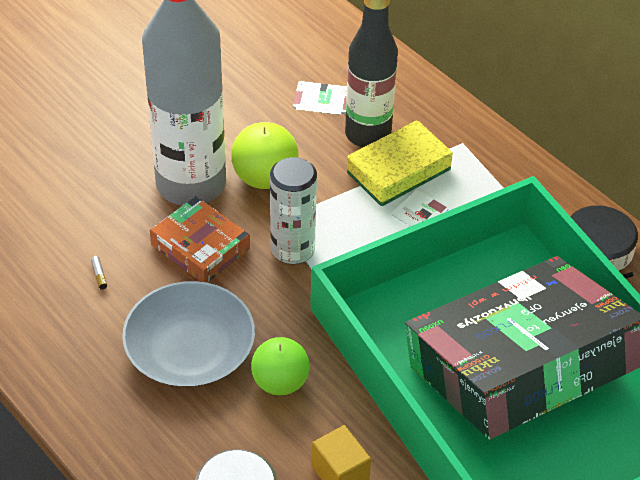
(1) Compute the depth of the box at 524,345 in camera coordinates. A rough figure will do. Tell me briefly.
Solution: About 1.5 meters from the camera.
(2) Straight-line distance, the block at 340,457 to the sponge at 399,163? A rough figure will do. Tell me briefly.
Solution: Around 0.4 meters.
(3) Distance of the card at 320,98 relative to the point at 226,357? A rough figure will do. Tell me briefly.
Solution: It comes to 0.4 meters.
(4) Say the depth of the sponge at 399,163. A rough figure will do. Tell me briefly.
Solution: Roughly 1.8 meters from the viewpoint.
